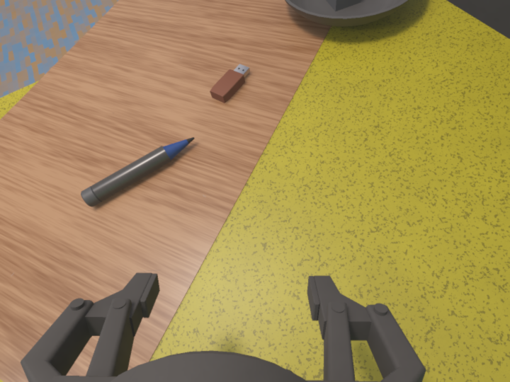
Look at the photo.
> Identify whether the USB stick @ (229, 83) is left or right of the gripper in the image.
Looks like left.
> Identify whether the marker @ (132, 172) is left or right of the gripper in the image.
Looks like left.
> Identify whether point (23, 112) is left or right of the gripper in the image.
Looks like left.
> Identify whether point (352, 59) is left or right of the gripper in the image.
Looks like right.
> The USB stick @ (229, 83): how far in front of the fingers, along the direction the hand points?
0.202 m forward.
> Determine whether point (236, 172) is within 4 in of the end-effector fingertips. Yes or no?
no
